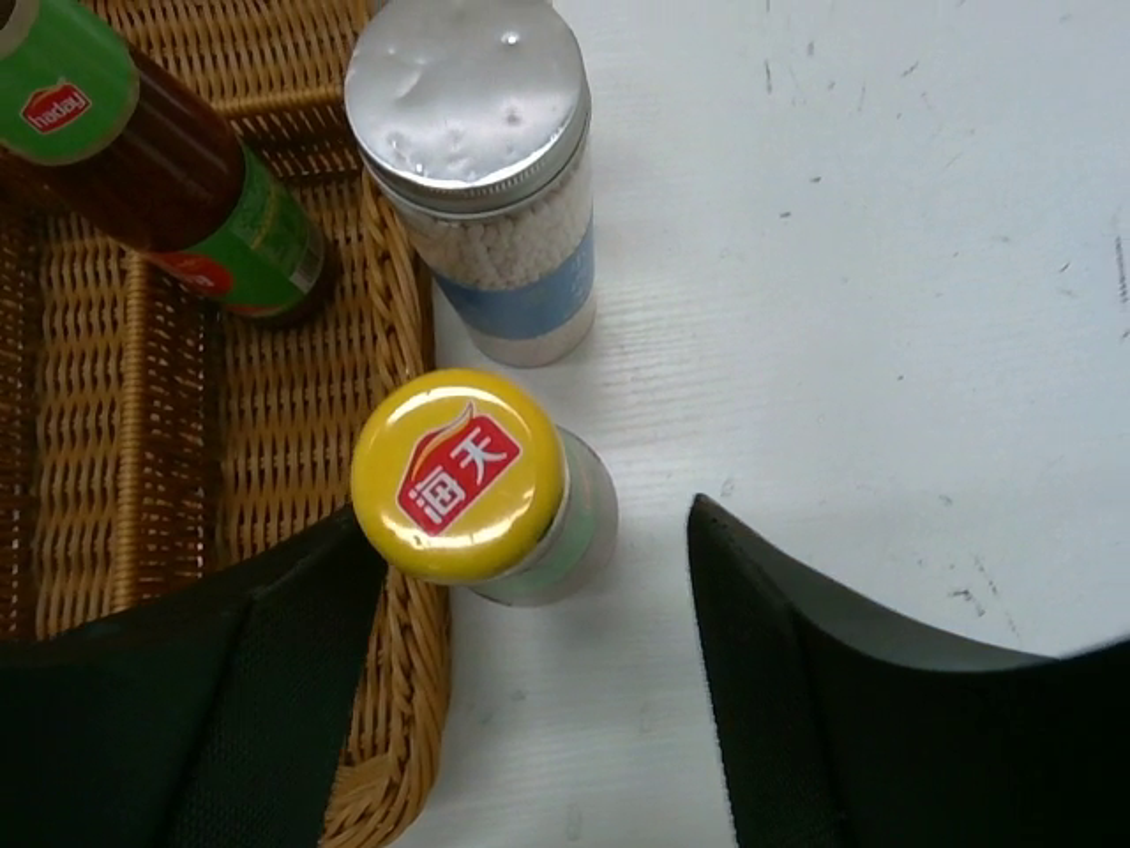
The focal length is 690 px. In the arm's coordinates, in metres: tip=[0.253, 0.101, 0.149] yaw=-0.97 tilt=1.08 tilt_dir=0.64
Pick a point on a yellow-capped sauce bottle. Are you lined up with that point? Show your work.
Yellow-capped sauce bottle: at (481, 495)
Where the gripper would land if lowered straight down: (536, 511)
Gap right in the image ~ -0.003 m
Gap up in the image ~ -0.002 m
Image right, in the arm's axes = (cos(yaw), sin(yaw)) = (cos(-0.97), sin(-0.97)) = (0.565, -0.825)
Image up, in the arm's axes = (-sin(yaw), cos(yaw)) = (0.825, 0.565)
Move = gap right * image right + gap up * image up = -0.003 * (0.565, -0.825) + (-0.002) * (0.825, 0.565) = (-0.003, 0.001) m
Goal = tip + move = (0.253, 0.101) + (-0.003, 0.001) = (0.250, 0.102) m
Length of the move = sqrt((-0.003)**2 + 0.001**2) = 0.003 m
Lined up (within 0.02 m)? 0.003 < 0.02, so yes
